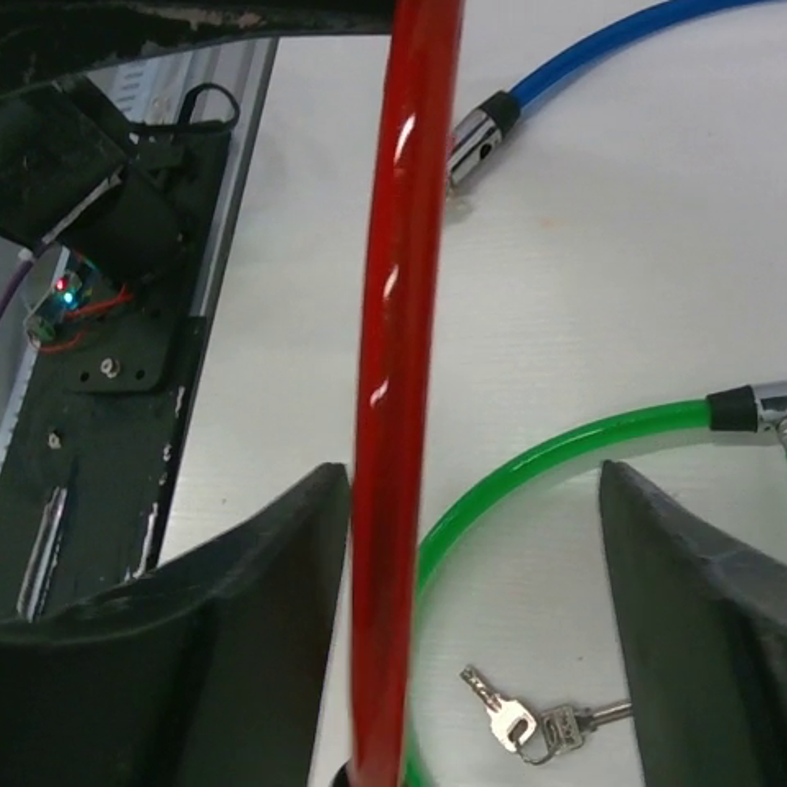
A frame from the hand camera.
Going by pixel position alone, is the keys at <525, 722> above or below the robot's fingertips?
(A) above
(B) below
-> B
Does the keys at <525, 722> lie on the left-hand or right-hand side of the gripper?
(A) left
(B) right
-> B
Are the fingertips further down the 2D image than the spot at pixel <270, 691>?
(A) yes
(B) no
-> B
